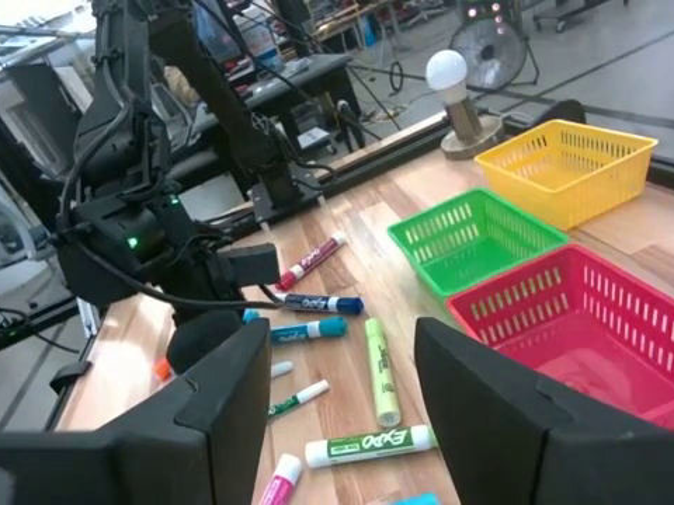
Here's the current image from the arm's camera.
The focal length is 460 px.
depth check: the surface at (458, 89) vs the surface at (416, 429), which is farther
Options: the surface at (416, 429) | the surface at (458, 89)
the surface at (458, 89)
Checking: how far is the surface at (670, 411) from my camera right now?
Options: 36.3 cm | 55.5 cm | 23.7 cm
23.7 cm
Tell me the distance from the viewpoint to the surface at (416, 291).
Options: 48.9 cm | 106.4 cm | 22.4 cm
48.9 cm
